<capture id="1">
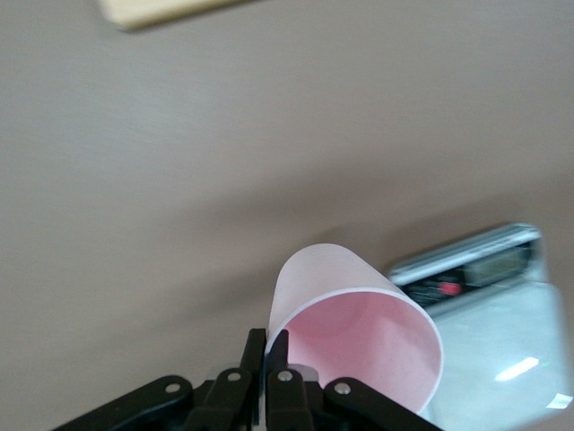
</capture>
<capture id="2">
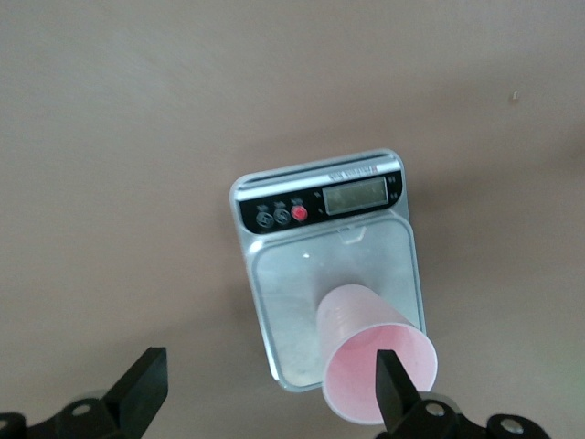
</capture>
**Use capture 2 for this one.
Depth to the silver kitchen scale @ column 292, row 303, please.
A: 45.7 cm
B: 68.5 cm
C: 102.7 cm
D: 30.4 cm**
D

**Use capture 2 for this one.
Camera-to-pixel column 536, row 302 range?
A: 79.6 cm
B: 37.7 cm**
B

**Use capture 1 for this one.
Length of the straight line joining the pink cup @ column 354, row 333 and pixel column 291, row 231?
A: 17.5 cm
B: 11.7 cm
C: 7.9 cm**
B

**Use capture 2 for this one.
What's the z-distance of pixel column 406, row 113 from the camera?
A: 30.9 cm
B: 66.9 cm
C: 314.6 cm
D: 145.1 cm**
A

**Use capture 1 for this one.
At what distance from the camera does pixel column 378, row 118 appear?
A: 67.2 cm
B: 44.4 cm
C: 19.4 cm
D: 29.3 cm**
D

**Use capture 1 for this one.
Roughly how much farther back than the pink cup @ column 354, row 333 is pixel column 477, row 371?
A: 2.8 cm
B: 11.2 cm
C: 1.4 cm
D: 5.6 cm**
B

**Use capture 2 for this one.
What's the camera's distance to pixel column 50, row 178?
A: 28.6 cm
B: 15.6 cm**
A

